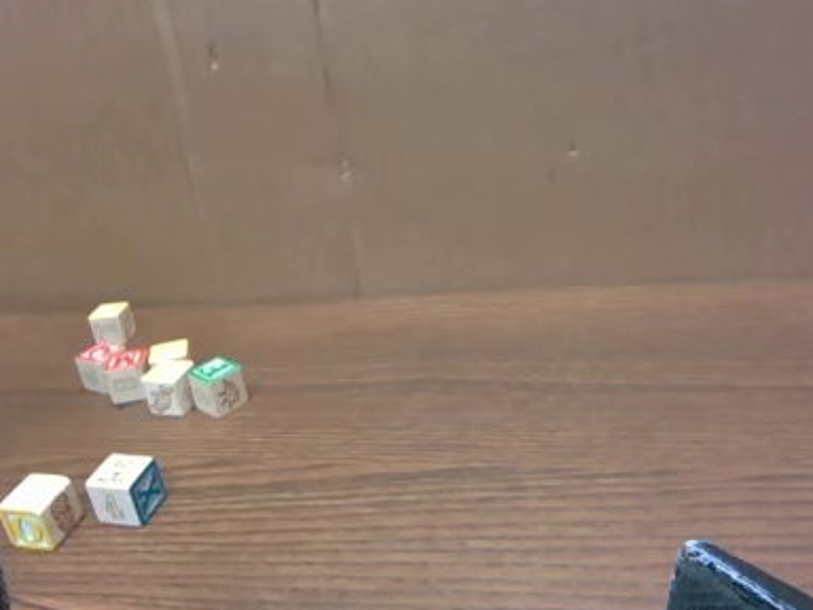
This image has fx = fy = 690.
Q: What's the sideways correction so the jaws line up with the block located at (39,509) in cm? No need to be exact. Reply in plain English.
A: The horizontal offset in the image from the tool tip to the block located at (39,509) is 17 cm to the left.
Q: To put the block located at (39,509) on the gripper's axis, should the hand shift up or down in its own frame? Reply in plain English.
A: In the gripper's own frame, the vertical direction toward the block located at (39,509) is down.
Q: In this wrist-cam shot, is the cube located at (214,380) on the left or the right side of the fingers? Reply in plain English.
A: With the gripper as reference, the cube located at (214,380) sits to the left.
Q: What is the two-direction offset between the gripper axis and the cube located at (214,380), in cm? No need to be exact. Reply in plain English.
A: To center the cube located at (214,380) on the tool axis, the gripper moves 9 cm to the left and 17 cm down.
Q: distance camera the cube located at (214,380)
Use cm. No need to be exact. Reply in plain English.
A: The photo places the cube located at (214,380) at a depth of 49 cm.
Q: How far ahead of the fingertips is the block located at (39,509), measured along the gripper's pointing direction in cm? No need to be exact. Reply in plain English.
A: Projected onto the approach axis, the distance from the fingertips to the block located at (39,509) comes to 23 cm.
